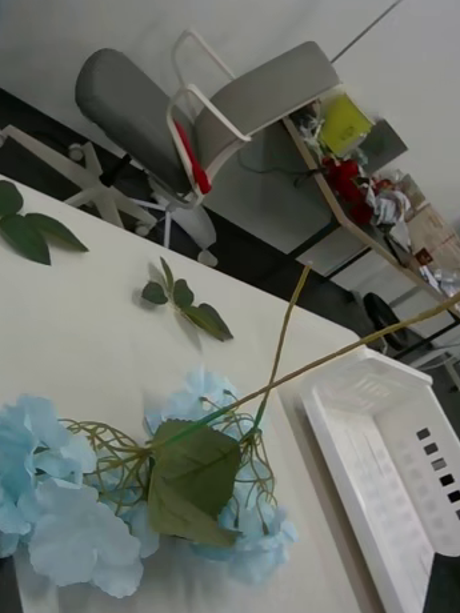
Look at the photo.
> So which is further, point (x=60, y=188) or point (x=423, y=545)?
point (x=60, y=188)
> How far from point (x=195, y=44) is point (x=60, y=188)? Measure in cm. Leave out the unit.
75
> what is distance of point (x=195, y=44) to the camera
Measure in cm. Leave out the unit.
197
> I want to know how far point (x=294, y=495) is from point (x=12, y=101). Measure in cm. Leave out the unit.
194
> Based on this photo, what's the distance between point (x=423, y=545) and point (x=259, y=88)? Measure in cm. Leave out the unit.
143
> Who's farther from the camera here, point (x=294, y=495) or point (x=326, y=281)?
point (x=326, y=281)
